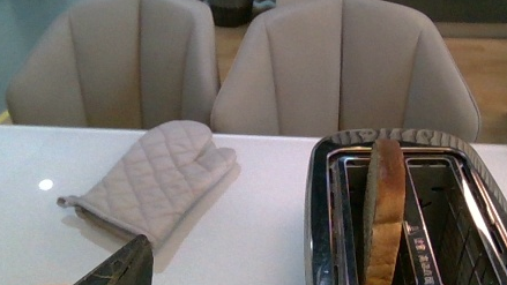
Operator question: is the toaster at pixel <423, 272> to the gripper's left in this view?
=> nope
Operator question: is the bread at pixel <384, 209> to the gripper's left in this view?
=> nope
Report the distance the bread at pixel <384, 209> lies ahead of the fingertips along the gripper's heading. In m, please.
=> 0.163 metres
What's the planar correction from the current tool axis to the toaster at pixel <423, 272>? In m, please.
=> right 0.069 metres, down 0.145 metres
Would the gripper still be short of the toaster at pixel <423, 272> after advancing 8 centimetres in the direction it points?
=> yep
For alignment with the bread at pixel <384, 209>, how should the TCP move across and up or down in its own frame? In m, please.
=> right 0.044 metres, down 0.111 metres
